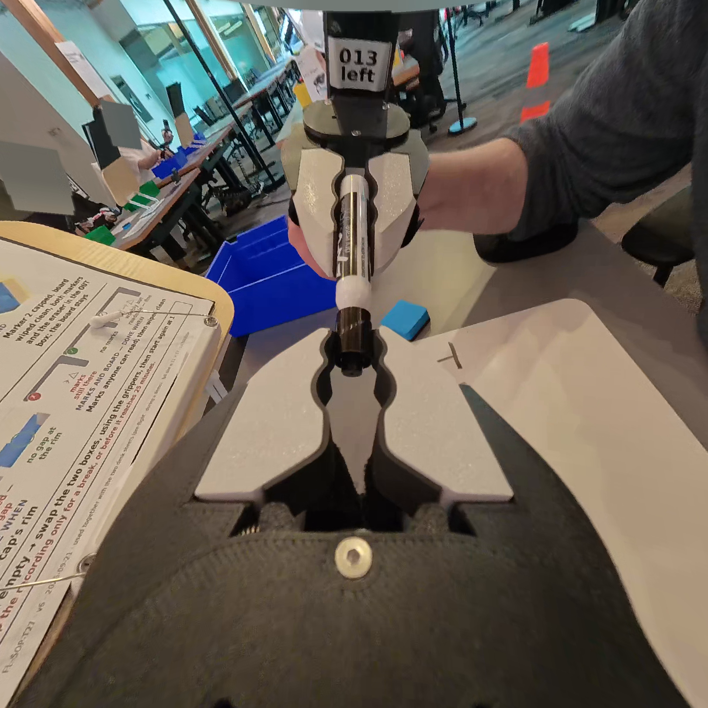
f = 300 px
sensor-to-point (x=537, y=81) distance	1.1 m
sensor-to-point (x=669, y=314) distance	0.3 m
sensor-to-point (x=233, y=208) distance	3.8 m
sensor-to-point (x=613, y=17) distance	2.7 m
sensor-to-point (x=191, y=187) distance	2.6 m
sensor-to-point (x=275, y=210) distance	3.3 m
